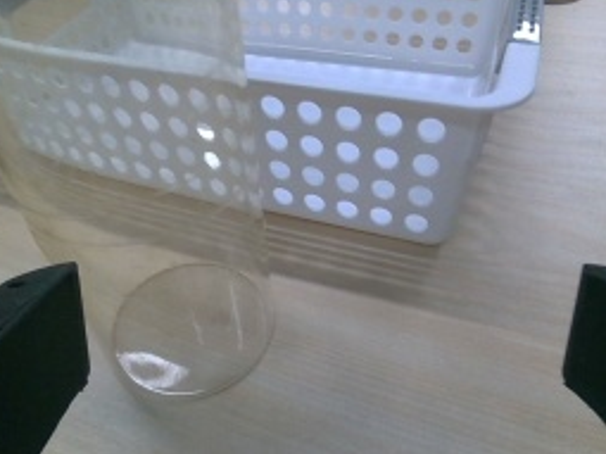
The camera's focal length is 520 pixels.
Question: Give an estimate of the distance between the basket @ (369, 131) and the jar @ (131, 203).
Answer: 9.6 cm

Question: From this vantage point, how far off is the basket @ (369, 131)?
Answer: 18.1 cm

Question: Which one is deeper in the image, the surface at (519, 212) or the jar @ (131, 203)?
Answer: the surface at (519, 212)

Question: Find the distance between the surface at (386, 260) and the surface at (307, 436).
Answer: 8.1 cm

